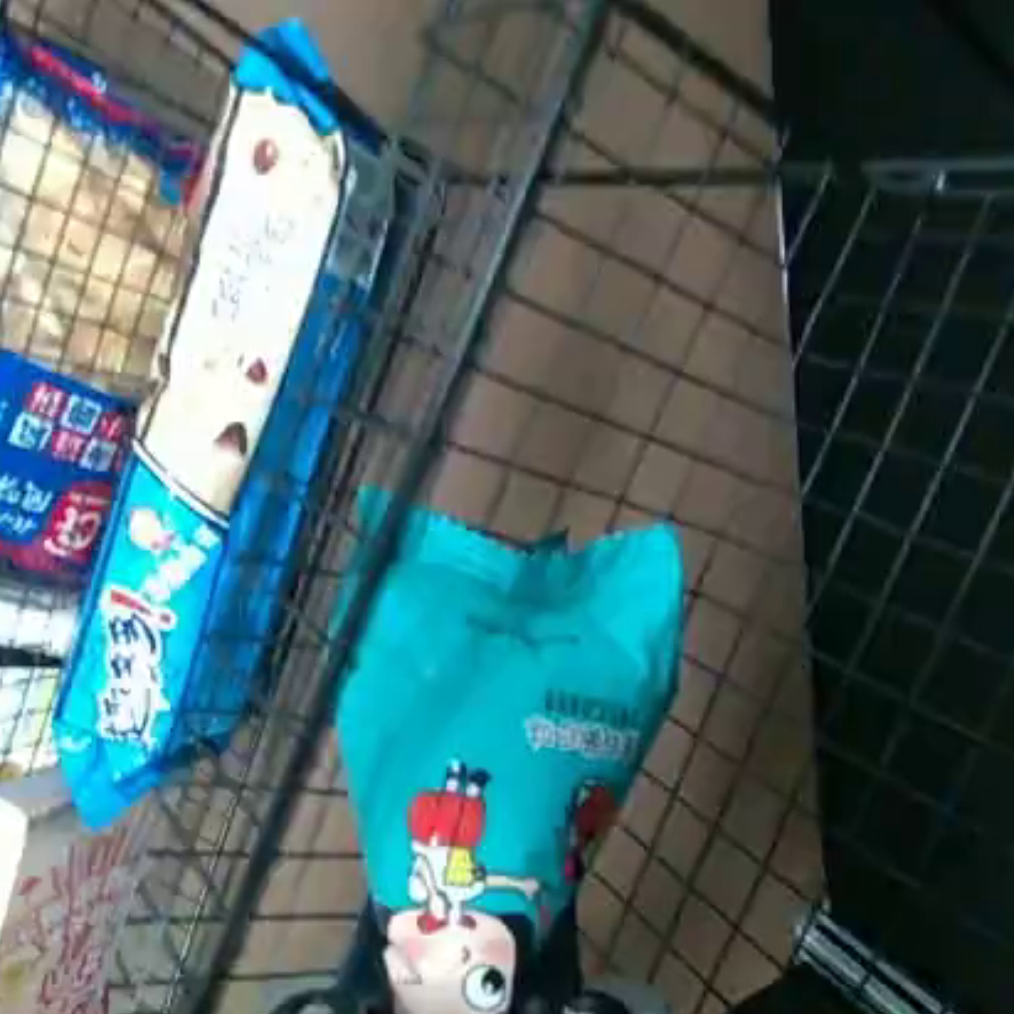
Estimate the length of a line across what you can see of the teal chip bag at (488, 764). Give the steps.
Actual size: about 4.0 cm
Endpoints: (338, 712), (615, 809)
Size in the image = sqrt((615 - 338)^2 + (809 - 712)^2) = 293 px
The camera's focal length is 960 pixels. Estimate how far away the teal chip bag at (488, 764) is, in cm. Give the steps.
Distance from the camera = focal length * actual size / size in the image = 960 * 4.0 / 293 = 13.1 cm
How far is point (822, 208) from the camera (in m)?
0.612
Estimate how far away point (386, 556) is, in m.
0.135
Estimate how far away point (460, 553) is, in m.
0.140
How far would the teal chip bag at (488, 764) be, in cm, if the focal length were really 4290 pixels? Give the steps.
Distance from the camera = focal length * actual size / size in the image = 4290 * 4.0 / 293 = 58.6 cm
